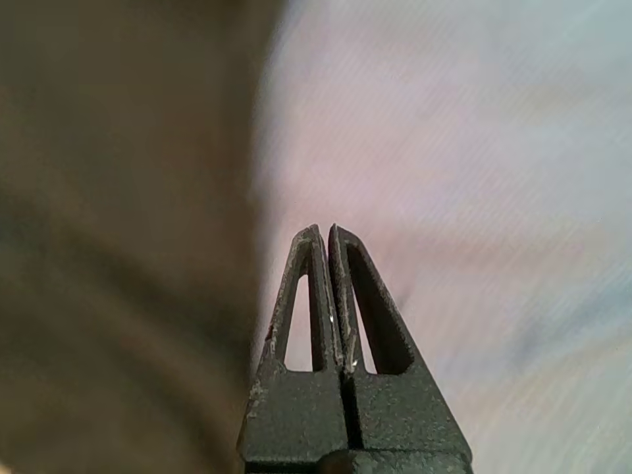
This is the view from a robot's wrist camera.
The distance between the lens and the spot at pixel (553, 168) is 16.6 cm.
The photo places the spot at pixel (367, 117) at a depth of 16.5 cm.
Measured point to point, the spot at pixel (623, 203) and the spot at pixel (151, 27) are 18.8 cm apart.
